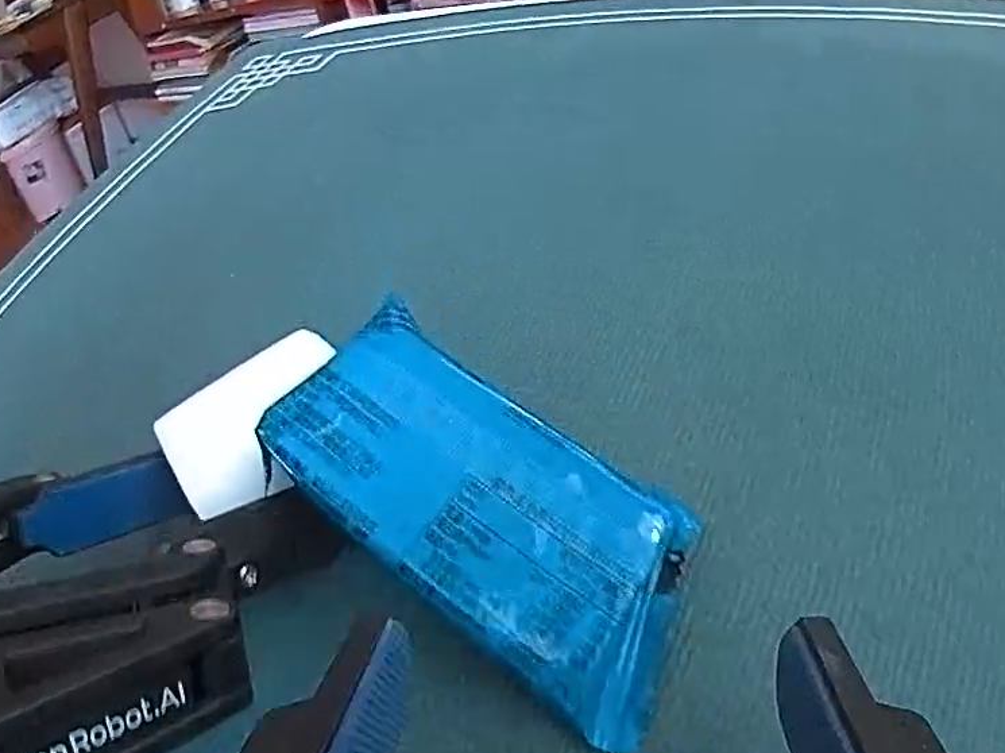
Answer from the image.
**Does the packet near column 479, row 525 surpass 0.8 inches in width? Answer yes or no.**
yes

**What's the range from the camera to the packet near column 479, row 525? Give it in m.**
0.156

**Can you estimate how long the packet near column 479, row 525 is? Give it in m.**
0.093

